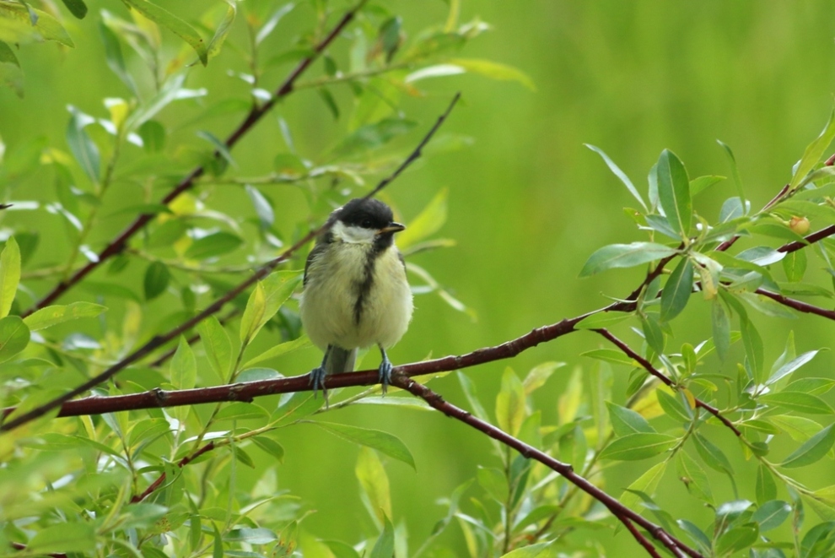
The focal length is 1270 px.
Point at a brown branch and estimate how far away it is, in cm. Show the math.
Pixel: (665, 378)
Edges: (596, 329), (741, 434)
Apparent size = √((741 - 596)² + (434 - 329)²) = 179 px
Actual size ≈ 9.2 cm
Depth = focal length · actual size / apparent size = 1270 · 9.2 / 179 = 65.3 cm
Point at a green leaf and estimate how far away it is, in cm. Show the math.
Pixel: (625, 257)
Edges: (583, 266), (675, 248)
Apparent size = √((675 - 583)² + (266 - 248)²) = 94 px
Actual size ≈ 4.4 cm
Depth = focal length · actual size / apparent size = 1270 · 4.4 / 94 = 59.4 cm
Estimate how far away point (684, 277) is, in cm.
61.0
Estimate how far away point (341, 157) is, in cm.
98.7
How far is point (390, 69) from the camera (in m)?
0.975
